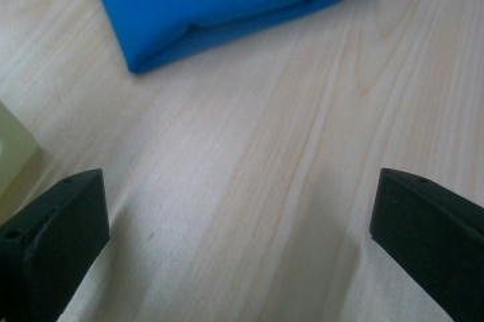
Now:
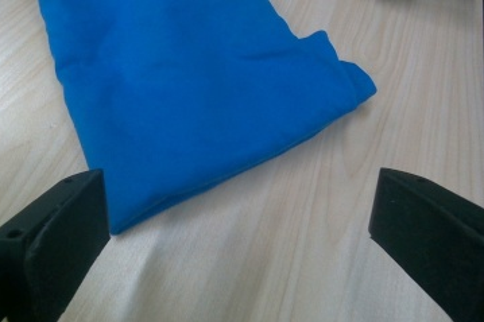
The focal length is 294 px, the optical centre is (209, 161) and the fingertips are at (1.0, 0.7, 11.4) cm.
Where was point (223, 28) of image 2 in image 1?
out of view
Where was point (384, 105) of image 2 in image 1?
out of view
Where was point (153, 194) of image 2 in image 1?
[173, 24]
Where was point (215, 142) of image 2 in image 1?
out of view
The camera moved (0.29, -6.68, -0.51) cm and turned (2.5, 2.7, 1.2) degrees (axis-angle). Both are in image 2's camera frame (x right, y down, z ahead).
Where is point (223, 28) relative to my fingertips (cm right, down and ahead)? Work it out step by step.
In image 1: out of view, so can't triangulate
Depth by eye ≈ 18.8 cm
Right of the camera = (x − centre x) × depth ÷ focal length = (223 − 209) × 18.8 ÷ 294 = 0.9 cm
Down from the camera = (y − centre y) × depth ÷ focal length = (28 − 161) × 18.8 ÷ 294 = -8.5 cm
Offset = (right, down, depth) − fingertips = (0.9, -8.5, 18.8) − (1.0, 0.7, 11.4) = (-0.1, -9.2, 7.4) cm
Between the fingers? no
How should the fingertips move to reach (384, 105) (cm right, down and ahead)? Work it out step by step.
In image 1: out of view, so can't triangulate
Depth by eye ≈ 18.2 cm
Right of the camera ≈ 11.0 cm
Down from the camera ≈ -3.5 cm
Offset = (right, down, depth) − fingertips = (11.0, -3.5, 18.2) − (1.0, 0.7, 11.4) = (10.0, -4.2, 6.8) cm
Between the fingers? no
